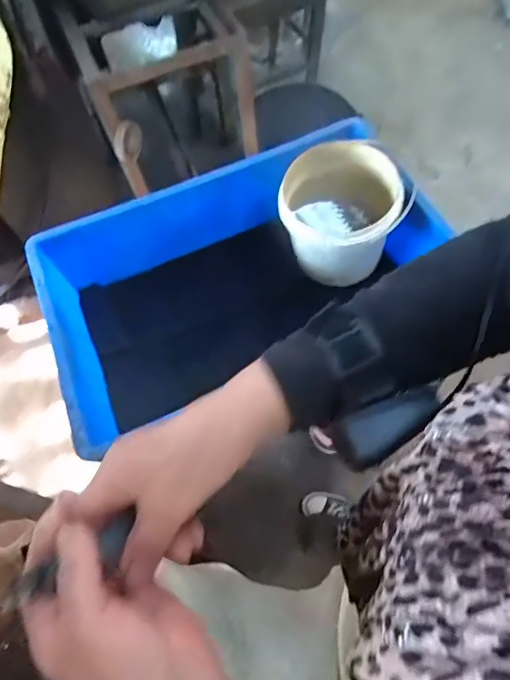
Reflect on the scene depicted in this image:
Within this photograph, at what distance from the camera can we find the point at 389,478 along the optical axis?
25.6cm

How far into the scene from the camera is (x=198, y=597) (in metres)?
0.56

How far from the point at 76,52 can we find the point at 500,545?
48.41 inches

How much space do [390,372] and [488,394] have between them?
7.1 centimetres

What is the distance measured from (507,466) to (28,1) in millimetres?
1176

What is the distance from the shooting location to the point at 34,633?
258 millimetres

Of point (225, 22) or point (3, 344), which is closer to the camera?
point (225, 22)

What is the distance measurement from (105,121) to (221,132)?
83.4 cm

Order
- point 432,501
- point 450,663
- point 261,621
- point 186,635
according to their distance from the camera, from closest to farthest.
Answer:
point 450,663, point 432,501, point 186,635, point 261,621

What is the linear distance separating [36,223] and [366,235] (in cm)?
101.5

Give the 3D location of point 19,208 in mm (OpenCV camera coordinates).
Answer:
(-613, -342, 1238)

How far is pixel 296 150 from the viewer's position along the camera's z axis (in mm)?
697

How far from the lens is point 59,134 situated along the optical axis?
1.13 m

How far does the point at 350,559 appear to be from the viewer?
0.30m

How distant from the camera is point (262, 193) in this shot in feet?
2.47

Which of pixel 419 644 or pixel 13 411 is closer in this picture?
pixel 419 644

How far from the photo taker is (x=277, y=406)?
281 mm

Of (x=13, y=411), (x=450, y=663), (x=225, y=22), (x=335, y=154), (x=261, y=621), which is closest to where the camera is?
(x=450, y=663)

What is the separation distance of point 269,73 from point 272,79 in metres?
0.03

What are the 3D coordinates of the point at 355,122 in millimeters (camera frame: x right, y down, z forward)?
(146, -314, 689)

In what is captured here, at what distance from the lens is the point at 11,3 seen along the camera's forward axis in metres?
0.91

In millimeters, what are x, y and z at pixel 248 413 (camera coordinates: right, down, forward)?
(-4, 44, 282)

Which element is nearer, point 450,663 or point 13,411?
point 450,663
